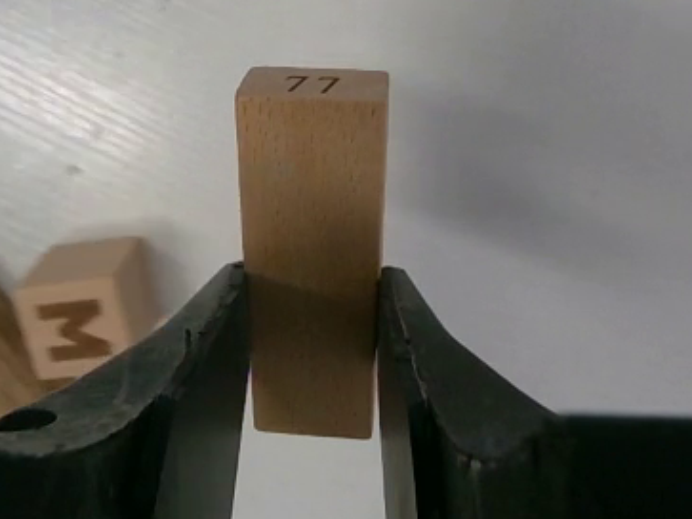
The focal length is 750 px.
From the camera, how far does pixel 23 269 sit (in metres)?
0.236

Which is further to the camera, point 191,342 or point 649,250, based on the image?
point 649,250

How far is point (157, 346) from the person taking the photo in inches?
4.02

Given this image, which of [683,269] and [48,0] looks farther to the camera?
[683,269]

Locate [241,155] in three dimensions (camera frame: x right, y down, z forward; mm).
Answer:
(-17, -17, 123)

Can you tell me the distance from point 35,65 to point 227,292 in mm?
125

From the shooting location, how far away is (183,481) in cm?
8.4

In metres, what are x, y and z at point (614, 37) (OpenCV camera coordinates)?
(0.077, -0.063, 0.208)

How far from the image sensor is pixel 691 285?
241 millimetres

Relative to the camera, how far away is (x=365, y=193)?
0.126m

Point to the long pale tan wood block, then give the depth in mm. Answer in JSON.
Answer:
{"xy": [315, 214], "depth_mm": 128}

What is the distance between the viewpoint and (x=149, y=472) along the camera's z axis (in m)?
0.070

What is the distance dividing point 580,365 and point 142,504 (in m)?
0.208

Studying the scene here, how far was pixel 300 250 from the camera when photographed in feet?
0.434

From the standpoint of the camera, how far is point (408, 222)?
0.231 m

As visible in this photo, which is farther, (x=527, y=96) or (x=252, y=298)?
(x=527, y=96)

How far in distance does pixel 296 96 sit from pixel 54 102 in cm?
12.6

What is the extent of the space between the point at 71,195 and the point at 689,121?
187 mm
